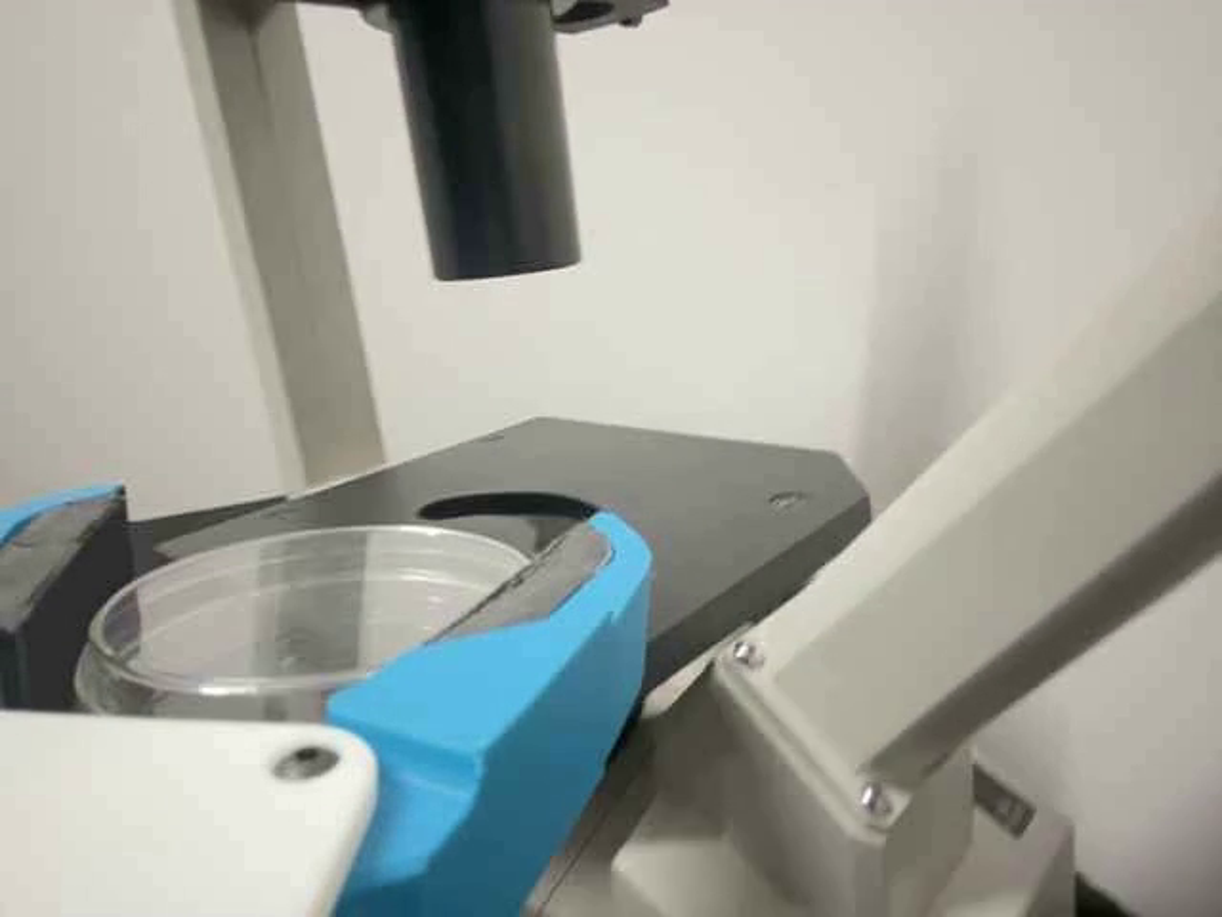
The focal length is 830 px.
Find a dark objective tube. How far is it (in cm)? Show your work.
Location: (478, 58)
Endpoints: (413, 142), (565, 123)
Size in the image = √((565 - 413)² + (142 - 123)²) = 153 px
Physical size ≈ 4.2 cm
Distance from the camera = focal length × physical size / size in the image = 830 × 4.2 / 153 = 22.8 cm
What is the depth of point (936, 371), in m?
0.374
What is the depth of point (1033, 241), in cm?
33.4
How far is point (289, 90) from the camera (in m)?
0.316
